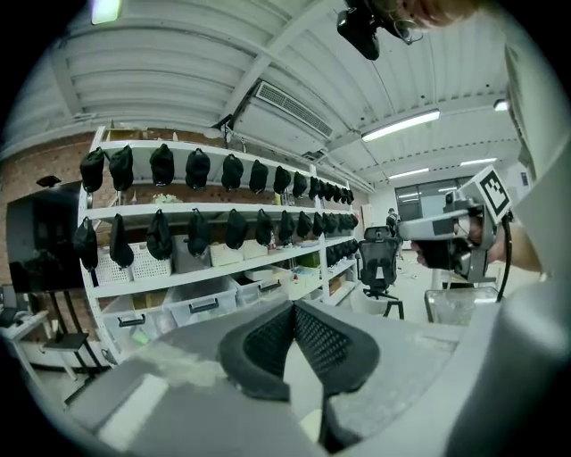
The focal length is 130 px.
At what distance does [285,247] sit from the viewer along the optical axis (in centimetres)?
131.0

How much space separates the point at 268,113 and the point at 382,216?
4.80 meters

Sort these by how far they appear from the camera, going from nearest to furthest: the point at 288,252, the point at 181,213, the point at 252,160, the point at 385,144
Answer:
1. the point at 181,213
2. the point at 252,160
3. the point at 288,252
4. the point at 385,144

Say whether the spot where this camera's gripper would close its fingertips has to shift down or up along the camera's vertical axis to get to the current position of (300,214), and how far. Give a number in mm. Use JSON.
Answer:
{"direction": "up", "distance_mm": 203}

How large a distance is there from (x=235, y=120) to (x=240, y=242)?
5.266 ft

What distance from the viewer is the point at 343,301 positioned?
1892mm

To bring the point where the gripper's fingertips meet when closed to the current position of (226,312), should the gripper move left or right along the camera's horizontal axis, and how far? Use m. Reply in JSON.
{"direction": "left", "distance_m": 0.406}

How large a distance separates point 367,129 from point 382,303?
250.3cm

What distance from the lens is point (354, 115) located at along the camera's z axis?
156.4 cm

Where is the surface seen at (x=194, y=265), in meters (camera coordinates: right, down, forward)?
(-0.590, 0.222, 0.730)

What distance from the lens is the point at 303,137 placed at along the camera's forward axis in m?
1.71

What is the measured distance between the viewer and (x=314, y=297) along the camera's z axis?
135.1 centimetres

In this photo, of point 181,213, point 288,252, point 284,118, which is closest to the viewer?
point 181,213

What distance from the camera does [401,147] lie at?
2229mm

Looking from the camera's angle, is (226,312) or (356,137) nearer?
(226,312)

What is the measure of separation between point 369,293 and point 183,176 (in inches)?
107.92

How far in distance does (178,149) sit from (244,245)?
820 millimetres

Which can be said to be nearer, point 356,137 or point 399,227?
point 399,227

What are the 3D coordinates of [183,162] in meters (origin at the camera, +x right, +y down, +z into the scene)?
(-0.787, -0.508, 0.799)

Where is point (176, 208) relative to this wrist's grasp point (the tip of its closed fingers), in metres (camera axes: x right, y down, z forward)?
(-0.649, -0.179, 0.526)

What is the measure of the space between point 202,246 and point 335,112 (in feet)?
7.69

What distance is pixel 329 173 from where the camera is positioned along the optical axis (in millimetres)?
2880

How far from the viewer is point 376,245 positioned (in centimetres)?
145.9

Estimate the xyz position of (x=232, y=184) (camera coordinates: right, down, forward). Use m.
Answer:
(-0.386, -0.319, 0.867)

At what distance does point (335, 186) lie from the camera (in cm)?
171.1

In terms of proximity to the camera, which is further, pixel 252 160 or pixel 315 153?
pixel 315 153

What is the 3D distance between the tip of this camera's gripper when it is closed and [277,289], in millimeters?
965
